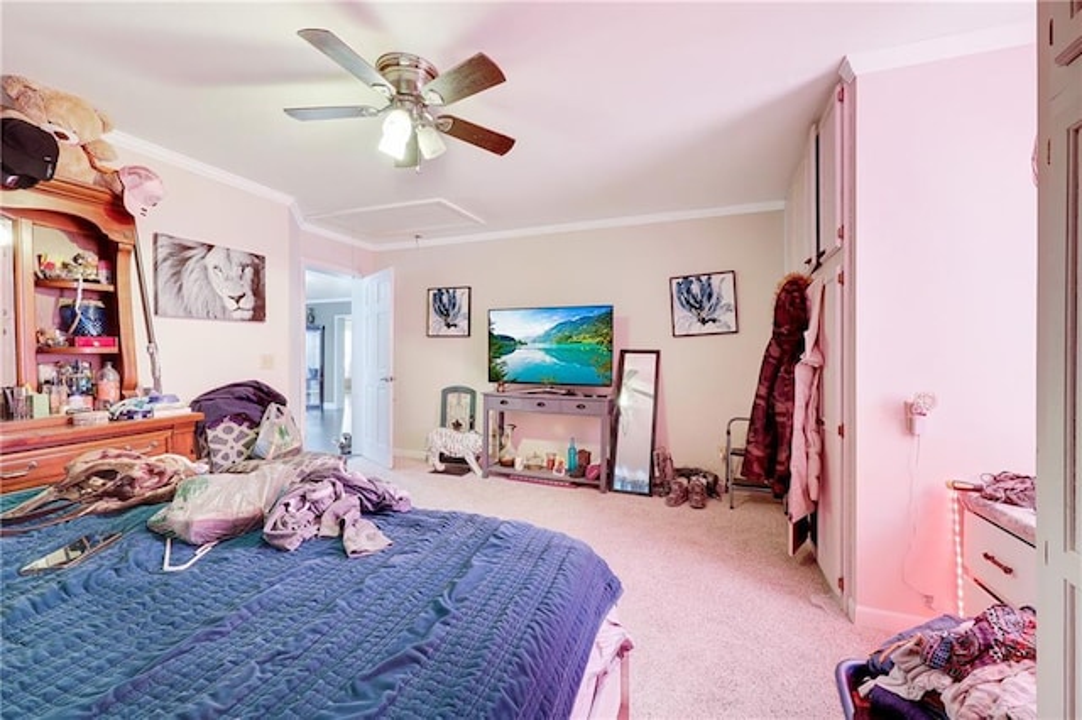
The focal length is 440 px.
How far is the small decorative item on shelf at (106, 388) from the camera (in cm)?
242.2
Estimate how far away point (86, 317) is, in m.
2.408
